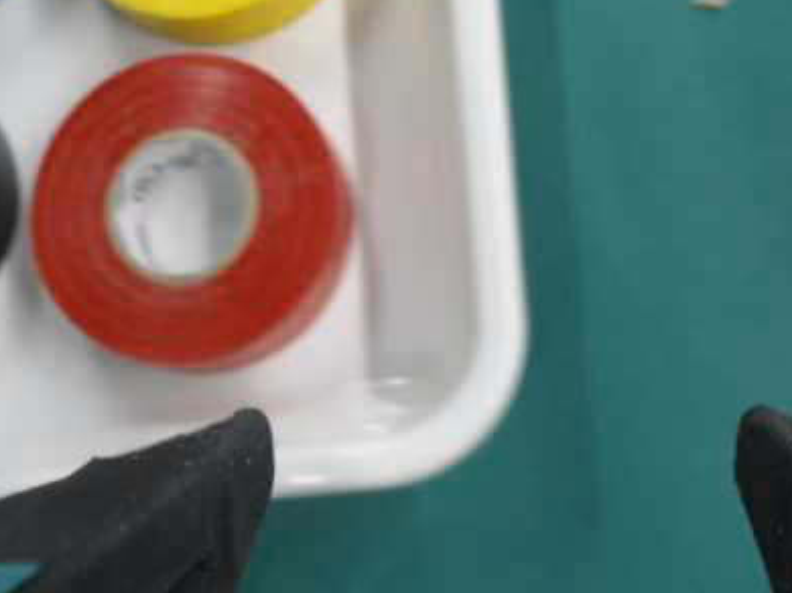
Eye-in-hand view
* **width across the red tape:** 74 millimeters
